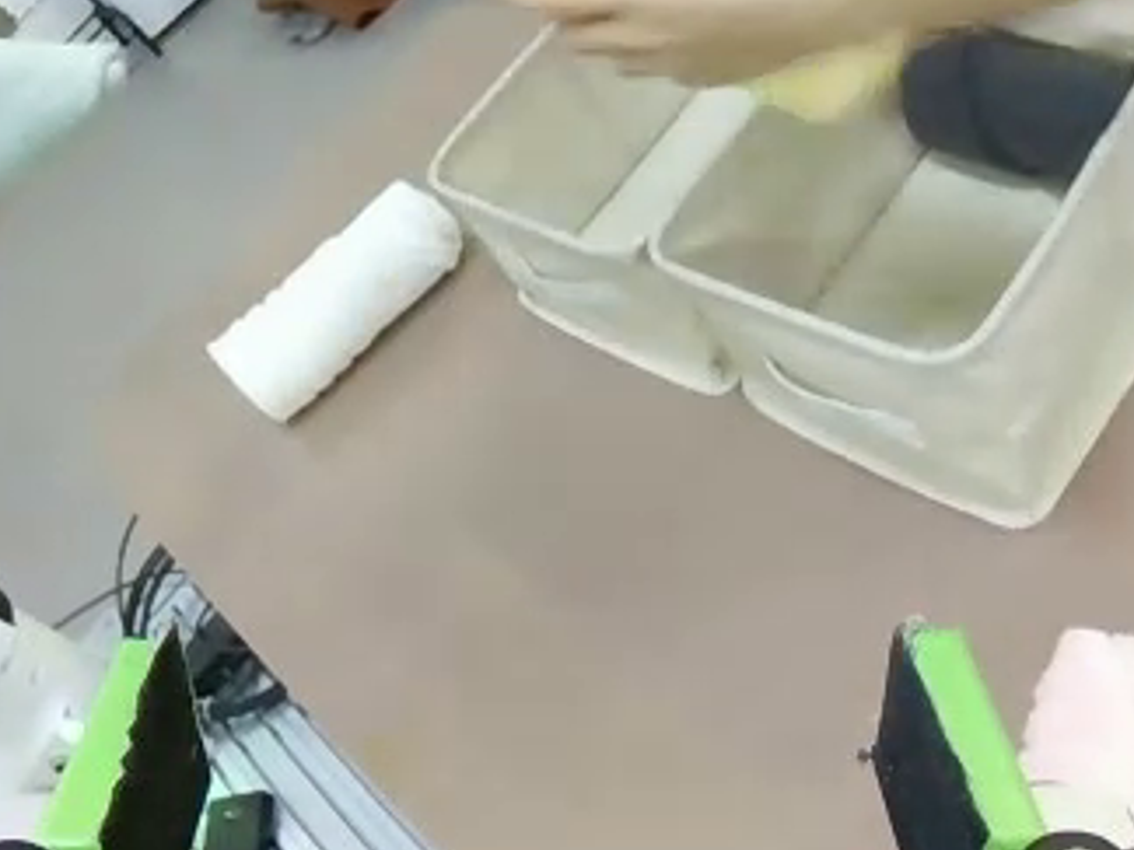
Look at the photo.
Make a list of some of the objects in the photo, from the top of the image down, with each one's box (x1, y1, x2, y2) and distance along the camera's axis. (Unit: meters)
1. beige fabric storage bin: [430, 31, 752, 395], 0.930 m
2. white rolled towel: [206, 182, 462, 423], 0.967 m

